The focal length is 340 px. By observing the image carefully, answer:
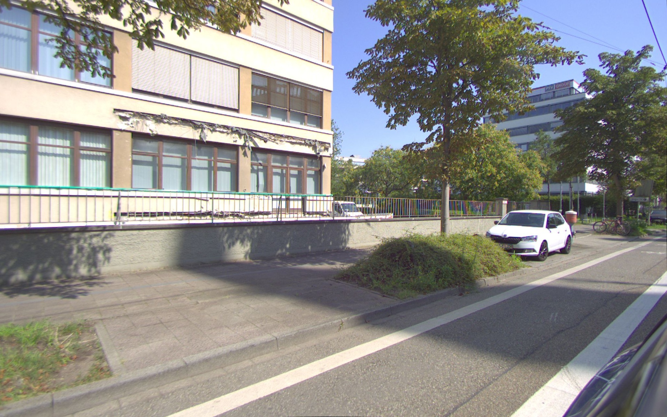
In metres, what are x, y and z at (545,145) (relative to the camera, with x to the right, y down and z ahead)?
(20.56, -5.44, 32.70)

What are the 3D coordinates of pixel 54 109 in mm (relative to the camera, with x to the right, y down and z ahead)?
(-10785, -3565, 13528)

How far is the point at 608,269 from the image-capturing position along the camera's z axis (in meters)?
8.23

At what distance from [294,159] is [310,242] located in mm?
11909

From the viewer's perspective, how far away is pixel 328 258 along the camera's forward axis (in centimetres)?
922

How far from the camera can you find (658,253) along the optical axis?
36.8 ft

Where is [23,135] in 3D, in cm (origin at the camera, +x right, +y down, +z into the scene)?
(-1184, -258, 1337)

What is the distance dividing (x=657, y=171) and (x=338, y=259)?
104ft

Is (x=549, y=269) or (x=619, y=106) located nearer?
(x=549, y=269)

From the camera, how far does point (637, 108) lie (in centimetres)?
1742

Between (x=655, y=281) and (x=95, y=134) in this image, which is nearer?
(x=655, y=281)

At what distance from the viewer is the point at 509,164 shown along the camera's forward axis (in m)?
25.8

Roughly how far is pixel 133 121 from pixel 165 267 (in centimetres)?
1037

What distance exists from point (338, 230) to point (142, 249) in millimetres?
5703

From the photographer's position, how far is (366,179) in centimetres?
4045

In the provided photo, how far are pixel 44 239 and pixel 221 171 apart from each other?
12302 millimetres

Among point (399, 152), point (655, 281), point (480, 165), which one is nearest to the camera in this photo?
point (655, 281)

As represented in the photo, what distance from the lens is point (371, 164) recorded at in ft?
125

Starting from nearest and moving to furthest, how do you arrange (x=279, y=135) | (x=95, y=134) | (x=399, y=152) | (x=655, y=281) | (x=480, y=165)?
(x=655, y=281) < (x=95, y=134) < (x=279, y=135) < (x=480, y=165) < (x=399, y=152)

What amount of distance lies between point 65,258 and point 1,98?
1026cm

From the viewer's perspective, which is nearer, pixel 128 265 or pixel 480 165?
pixel 128 265

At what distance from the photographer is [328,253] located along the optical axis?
10.3 meters

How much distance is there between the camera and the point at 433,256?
6.86 metres
